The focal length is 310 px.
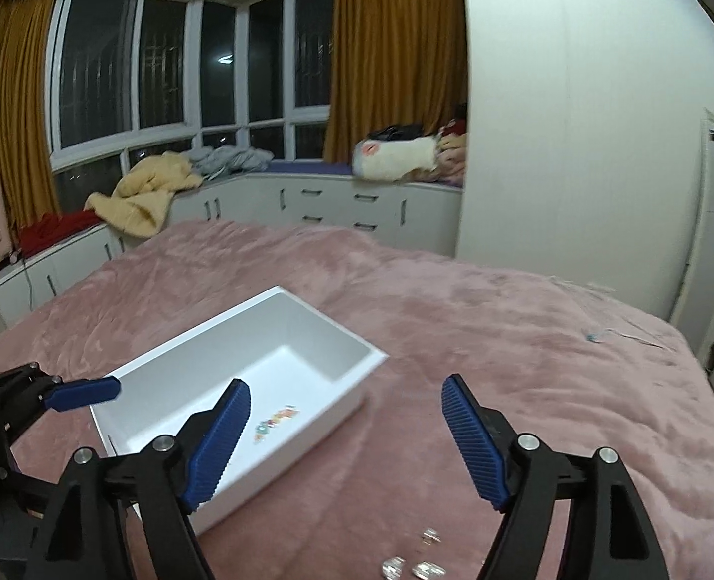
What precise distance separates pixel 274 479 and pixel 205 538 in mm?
107

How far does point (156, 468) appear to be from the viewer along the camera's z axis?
0.191 feet

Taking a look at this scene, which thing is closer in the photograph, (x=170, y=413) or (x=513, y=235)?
(x=170, y=413)

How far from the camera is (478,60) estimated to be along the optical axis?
2.778 ft

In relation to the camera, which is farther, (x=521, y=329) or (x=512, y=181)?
(x=512, y=181)

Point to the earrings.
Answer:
(429, 571)

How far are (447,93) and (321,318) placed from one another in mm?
1847

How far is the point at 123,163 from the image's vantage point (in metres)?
1.51

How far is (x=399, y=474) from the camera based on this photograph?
0.29 meters

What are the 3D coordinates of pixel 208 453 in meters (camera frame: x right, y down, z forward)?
(-0.044, 0.048, 0.074)

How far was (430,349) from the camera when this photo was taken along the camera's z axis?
1.552ft

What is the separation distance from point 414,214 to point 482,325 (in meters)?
1.16

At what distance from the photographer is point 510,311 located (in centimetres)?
55.0

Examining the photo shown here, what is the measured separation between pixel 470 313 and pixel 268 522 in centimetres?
47.7

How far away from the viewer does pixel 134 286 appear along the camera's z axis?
0.64 m

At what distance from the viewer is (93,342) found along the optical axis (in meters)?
0.45

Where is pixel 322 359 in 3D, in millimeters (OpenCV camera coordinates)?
(-46, 92, 399)

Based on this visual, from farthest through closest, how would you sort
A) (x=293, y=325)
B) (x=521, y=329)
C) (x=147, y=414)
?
(x=521, y=329)
(x=293, y=325)
(x=147, y=414)
